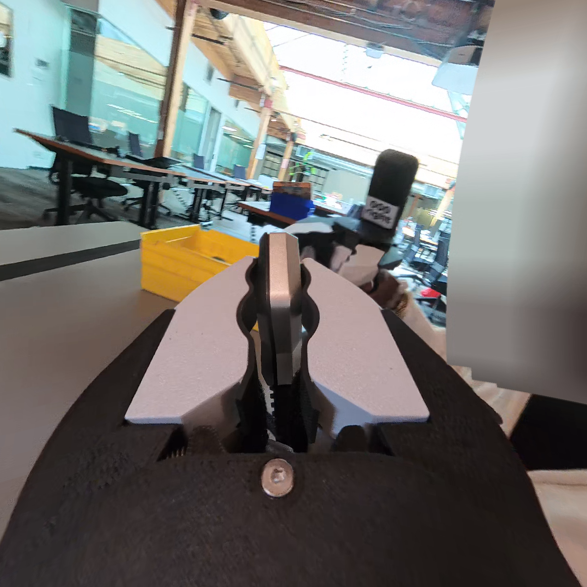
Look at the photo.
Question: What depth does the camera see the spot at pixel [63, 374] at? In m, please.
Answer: 0.282 m

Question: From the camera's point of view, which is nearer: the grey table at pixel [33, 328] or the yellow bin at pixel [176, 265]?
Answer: the grey table

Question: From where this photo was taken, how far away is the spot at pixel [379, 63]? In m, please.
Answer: 4.622 m

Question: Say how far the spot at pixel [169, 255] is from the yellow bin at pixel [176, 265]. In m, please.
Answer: 0.020 m

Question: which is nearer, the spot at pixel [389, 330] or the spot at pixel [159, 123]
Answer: the spot at pixel [389, 330]

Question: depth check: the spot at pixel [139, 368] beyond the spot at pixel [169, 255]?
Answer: no

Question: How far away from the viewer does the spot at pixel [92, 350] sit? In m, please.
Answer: 0.323 m

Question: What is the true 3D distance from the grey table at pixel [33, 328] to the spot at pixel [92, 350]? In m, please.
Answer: 0.078 m

